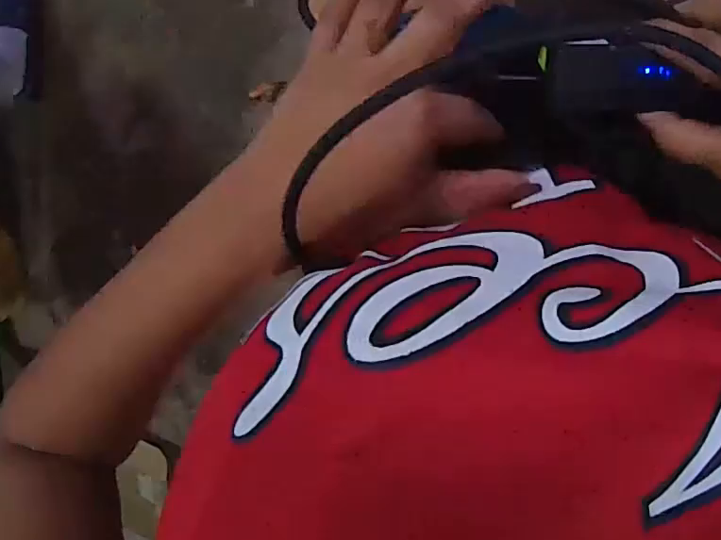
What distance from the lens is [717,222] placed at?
25.6 cm

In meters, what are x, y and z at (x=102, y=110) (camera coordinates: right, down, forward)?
(-0.497, -0.285, 0.997)

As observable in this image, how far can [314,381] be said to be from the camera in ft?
0.490

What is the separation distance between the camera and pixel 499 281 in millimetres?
165

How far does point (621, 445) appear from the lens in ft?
0.414

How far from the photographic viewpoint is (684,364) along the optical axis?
0.138 m

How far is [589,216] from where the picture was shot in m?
0.211

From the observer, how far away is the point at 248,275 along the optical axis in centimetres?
24.5

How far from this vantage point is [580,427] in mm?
129

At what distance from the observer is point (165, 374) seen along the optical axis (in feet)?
0.813
